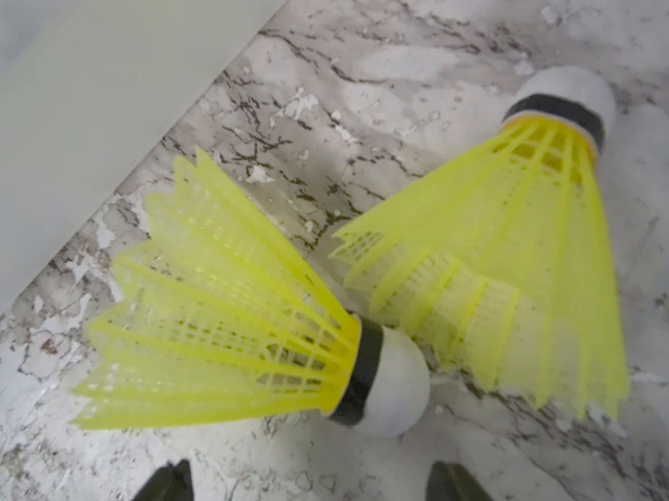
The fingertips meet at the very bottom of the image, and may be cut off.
For the jaws to reach the pinched shuttlecock located at x=538, y=338, they need to travel 6.6 centimeters to the right, 1.1 centimeters up and 3.8 centimeters forward.
